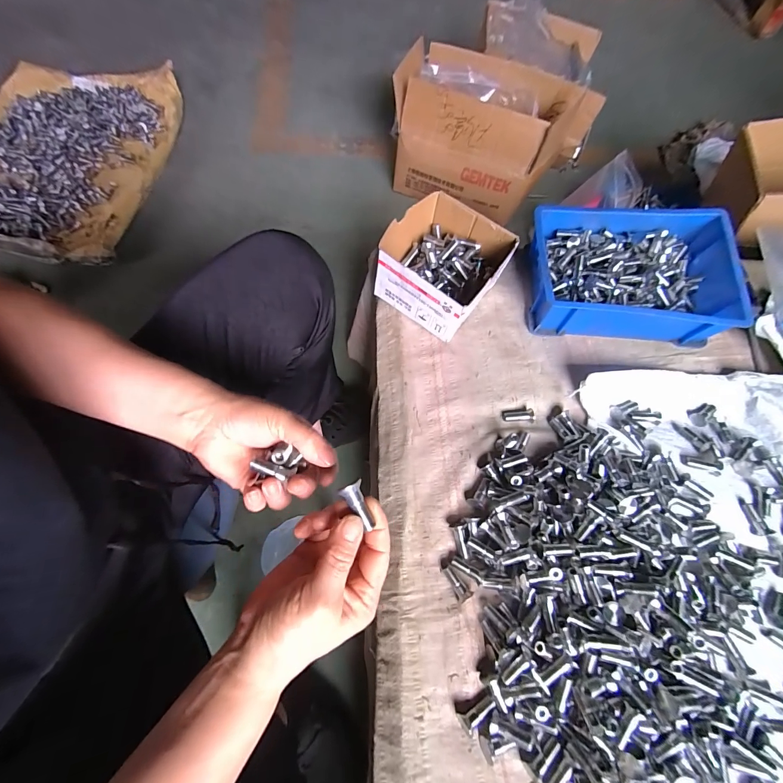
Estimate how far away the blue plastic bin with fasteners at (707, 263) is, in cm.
50.2
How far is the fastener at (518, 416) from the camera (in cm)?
45.8
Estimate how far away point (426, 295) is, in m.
0.454
